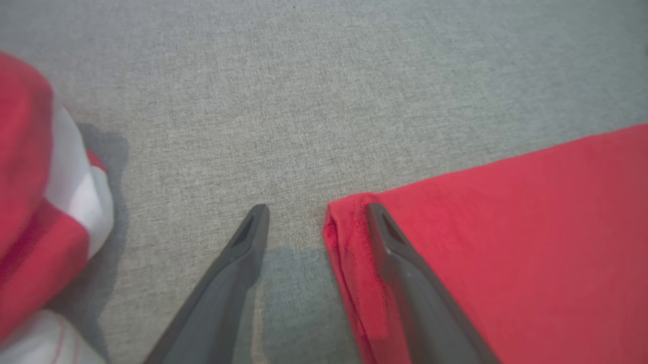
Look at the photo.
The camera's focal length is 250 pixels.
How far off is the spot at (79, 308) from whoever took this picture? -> ~8.4 centimeters
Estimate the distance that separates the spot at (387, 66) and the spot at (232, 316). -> ~13.4 centimeters
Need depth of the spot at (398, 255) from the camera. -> ~7.6 centimeters
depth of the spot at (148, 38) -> ~13.5 centimeters
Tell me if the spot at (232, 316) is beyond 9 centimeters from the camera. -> No
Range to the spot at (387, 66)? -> ~13.6 centimeters
